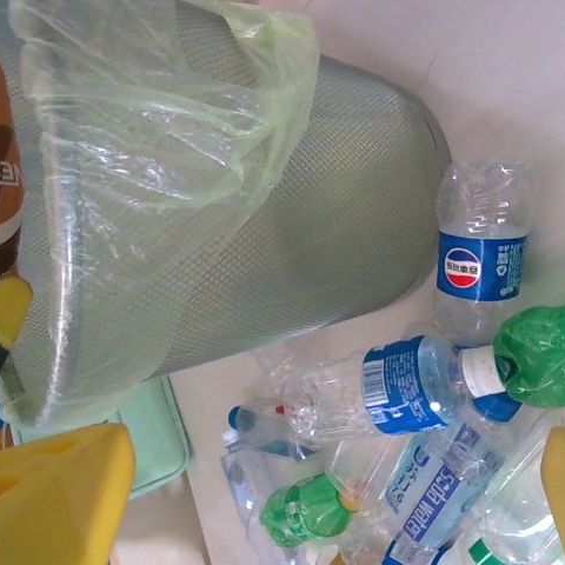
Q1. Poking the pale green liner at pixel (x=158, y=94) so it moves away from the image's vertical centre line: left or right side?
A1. right

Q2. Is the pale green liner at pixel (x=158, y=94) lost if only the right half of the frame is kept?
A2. yes

